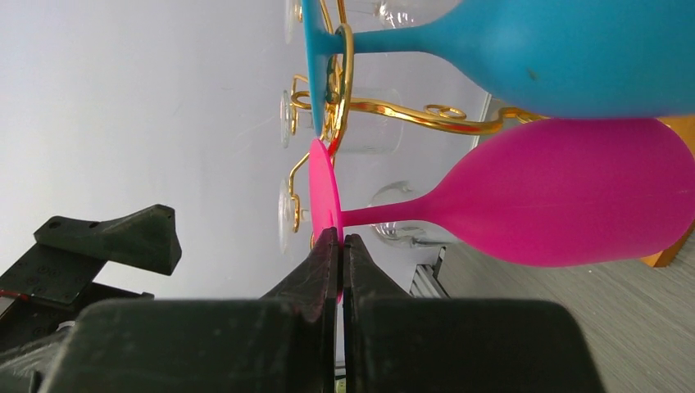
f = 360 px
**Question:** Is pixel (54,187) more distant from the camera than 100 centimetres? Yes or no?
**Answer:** no

